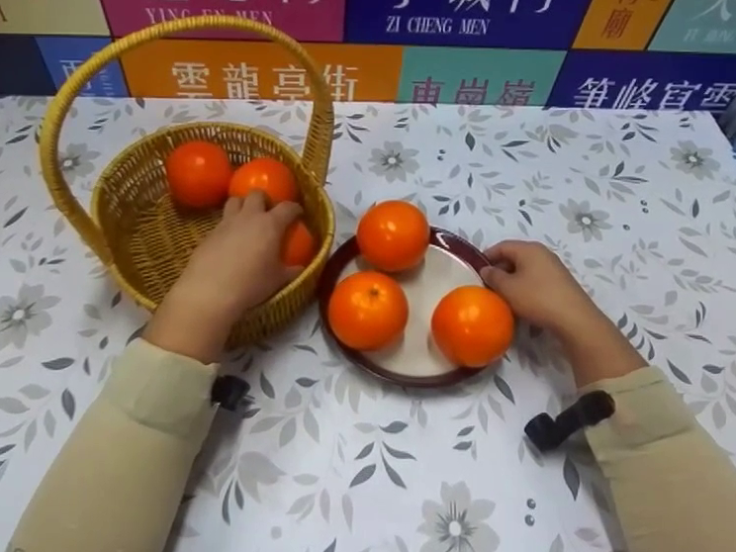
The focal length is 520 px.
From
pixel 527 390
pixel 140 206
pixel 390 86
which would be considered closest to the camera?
pixel 527 390

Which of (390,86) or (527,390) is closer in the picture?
(527,390)

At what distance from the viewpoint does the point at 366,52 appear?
717mm

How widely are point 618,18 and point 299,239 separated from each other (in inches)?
20.72

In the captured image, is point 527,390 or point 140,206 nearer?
point 527,390

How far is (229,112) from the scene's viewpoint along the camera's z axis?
74.0 cm

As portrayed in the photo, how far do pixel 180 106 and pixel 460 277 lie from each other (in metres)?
0.47

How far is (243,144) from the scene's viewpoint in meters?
0.62

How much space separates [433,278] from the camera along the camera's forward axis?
0.59m

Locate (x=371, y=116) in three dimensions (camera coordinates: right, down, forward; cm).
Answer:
(0.5, -23.2, 75.7)

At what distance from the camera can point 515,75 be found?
767 millimetres

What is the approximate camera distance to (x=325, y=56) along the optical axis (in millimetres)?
716

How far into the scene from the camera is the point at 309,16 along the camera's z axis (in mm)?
670

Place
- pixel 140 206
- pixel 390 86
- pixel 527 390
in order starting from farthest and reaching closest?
pixel 390 86 → pixel 140 206 → pixel 527 390

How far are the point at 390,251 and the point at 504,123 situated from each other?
1.134 feet

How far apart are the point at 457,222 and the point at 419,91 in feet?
0.78

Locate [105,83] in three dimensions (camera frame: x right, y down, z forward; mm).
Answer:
(-378, -277, 722)

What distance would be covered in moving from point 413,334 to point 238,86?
45.4 centimetres

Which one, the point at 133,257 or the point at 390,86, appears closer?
the point at 133,257

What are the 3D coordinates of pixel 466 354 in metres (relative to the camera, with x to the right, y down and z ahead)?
(0.091, 0.073, 0.497)

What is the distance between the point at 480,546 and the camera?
0.45m

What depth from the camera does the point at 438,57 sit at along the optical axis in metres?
0.74

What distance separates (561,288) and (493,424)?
5.73 inches
